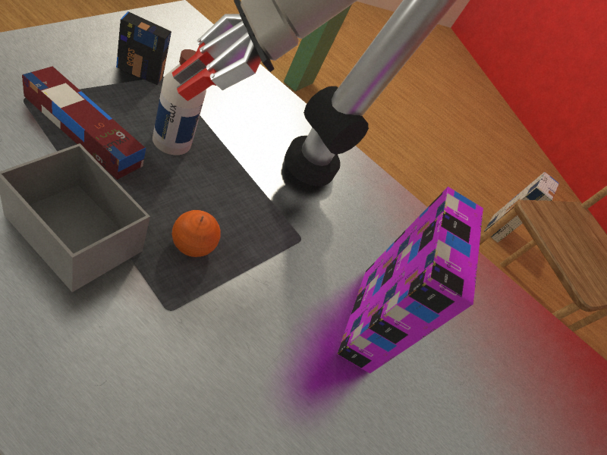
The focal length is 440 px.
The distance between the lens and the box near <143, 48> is seventy-four centimetres.
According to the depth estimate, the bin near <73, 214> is fifty-eight centimetres from the camera.
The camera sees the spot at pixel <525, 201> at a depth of one hundred sixty-one centimetres.
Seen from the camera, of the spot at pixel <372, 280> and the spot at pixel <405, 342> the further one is the spot at pixel <372, 280>.
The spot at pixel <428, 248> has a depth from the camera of fifty centimetres.
